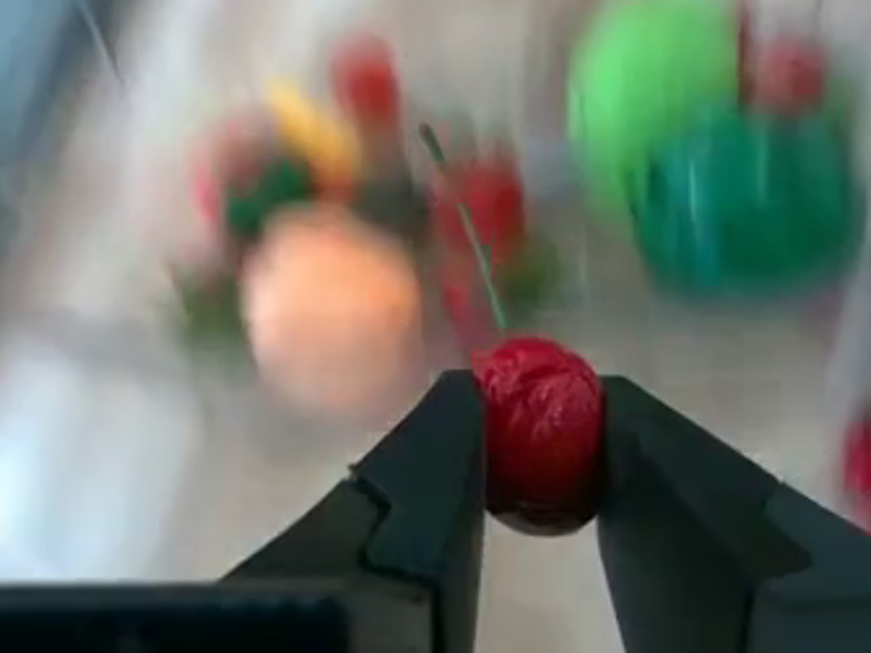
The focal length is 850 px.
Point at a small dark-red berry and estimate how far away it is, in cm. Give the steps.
Pixel: (536, 427)
Opposite edges: (538, 339), (538, 524)
Size in the image = 524 - 339 = 185 px
Real size: about 2.1 cm
Depth = focal length * real size / size in the image = 850 * 2.1 / 185 = 9.6 cm
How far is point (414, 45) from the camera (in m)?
0.348
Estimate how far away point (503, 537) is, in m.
0.241
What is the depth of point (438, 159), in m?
0.309
